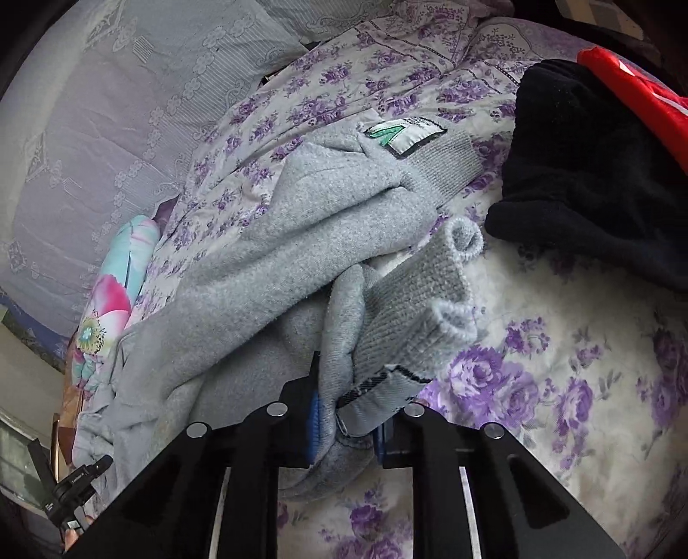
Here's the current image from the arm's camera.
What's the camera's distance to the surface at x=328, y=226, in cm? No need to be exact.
14 centimetres.
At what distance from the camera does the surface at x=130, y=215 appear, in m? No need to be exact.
0.55 metres.
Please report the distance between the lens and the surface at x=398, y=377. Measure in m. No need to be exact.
0.07 metres.
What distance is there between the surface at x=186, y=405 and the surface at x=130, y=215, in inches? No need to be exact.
28 inches.
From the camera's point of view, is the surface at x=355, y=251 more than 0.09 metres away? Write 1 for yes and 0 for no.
1
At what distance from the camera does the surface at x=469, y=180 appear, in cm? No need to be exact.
16 centimetres.
